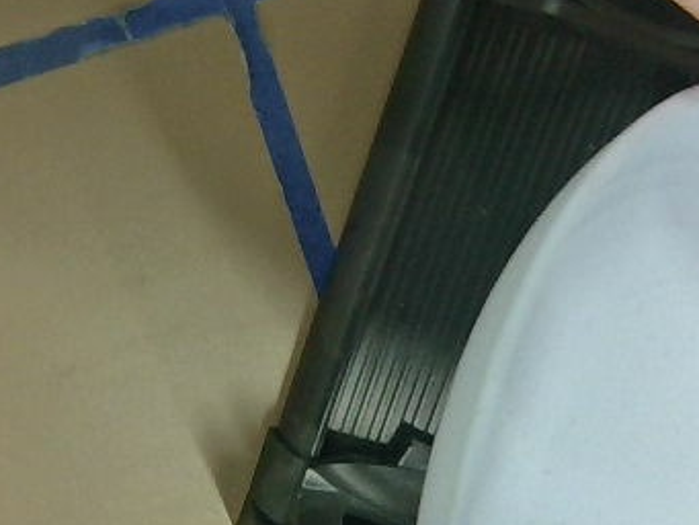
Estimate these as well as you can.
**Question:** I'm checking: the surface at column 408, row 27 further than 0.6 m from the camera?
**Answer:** no

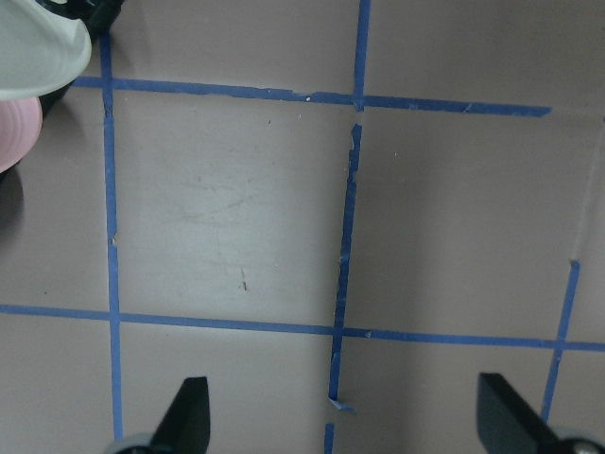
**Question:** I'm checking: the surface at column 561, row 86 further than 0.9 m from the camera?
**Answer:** no

